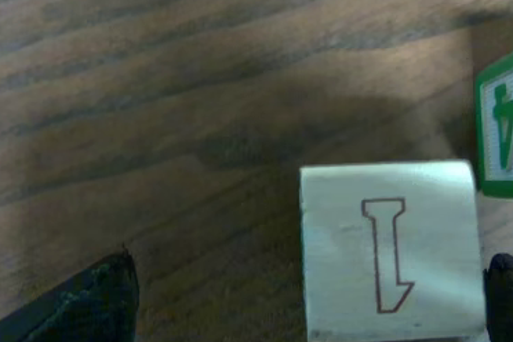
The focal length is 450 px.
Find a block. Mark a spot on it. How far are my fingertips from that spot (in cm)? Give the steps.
Where the fingertips would meet: at (305, 279), depth ≈ 9.5 cm
Block: at (388, 211), depth ≈ 7.7 cm
Forward = object depth - fingertip depth = 7.7 - 9.5 = -1.8 cm
Right of the fingertips ≈ 1.4 cm
Down from the fingertips ≈ -1.8 cm
Total distance = sqrt(forward^2 + right^2 + down^2) = sqrt((-1.8)^2 + 1.4^2 + (-1.8)^2) = 2.9 cm
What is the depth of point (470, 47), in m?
0.114
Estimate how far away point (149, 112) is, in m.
0.108
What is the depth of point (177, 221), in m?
0.105
